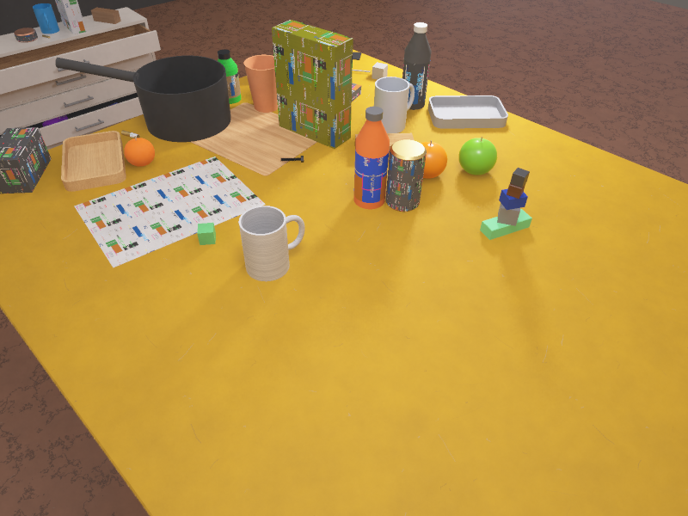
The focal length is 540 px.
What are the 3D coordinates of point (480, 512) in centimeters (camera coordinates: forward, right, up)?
(61.6, 15.7, -29.2)

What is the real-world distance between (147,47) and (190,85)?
1388 millimetres

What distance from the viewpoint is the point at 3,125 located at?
2337 mm

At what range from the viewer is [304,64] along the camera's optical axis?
1.097 m

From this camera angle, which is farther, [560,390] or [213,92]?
[213,92]

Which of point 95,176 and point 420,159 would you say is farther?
point 95,176

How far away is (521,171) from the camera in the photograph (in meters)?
0.906

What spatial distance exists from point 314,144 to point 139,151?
0.367m

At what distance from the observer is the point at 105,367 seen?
29.70 inches

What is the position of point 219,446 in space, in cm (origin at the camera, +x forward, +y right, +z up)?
(67.0, -15.6, -23.6)

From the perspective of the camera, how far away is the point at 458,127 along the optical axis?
1.256 meters

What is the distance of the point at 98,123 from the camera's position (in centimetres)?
253.4

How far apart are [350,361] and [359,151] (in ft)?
1.265

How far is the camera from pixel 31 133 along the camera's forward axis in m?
1.068

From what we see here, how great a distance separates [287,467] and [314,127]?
2.490 ft

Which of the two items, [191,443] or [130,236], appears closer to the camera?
[191,443]

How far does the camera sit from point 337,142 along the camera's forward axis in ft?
3.866
